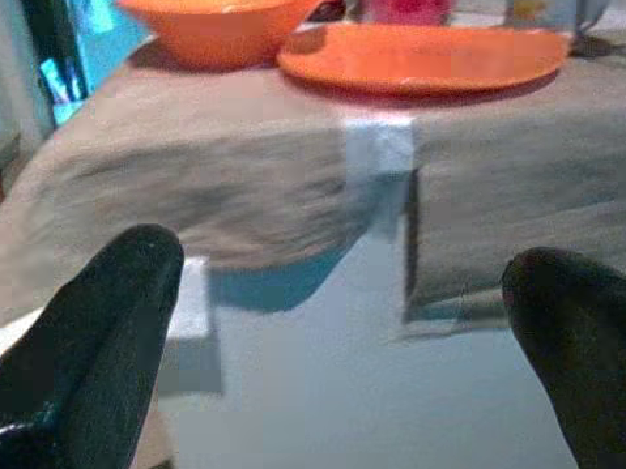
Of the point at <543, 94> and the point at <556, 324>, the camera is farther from the point at <543, 94>.
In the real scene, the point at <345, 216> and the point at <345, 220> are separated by 0.3 cm, point to point.
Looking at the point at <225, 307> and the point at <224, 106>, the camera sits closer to the point at <224, 106>.
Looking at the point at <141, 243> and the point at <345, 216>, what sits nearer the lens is the point at <141, 243>.
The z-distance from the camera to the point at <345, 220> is 34.9 cm.
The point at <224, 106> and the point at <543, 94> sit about 21.1 cm from each other.
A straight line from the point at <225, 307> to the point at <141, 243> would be 31.7 cm long.
